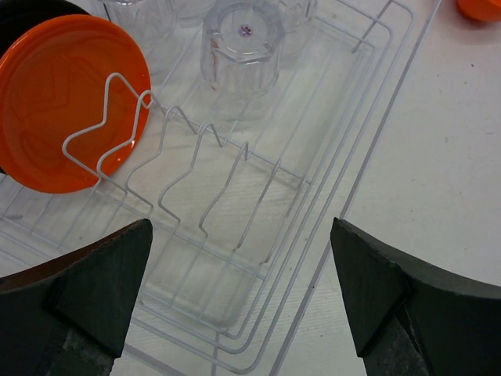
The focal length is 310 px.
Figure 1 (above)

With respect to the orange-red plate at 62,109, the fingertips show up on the right side of the frame.
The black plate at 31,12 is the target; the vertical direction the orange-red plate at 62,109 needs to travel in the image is up.
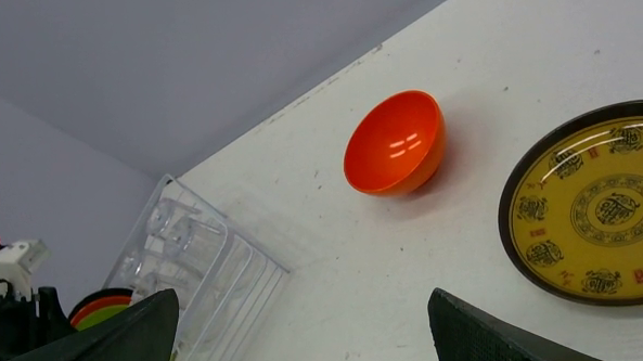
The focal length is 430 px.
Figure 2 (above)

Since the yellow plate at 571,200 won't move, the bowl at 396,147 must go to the right in the image to meet it.
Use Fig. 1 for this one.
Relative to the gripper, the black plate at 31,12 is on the left.
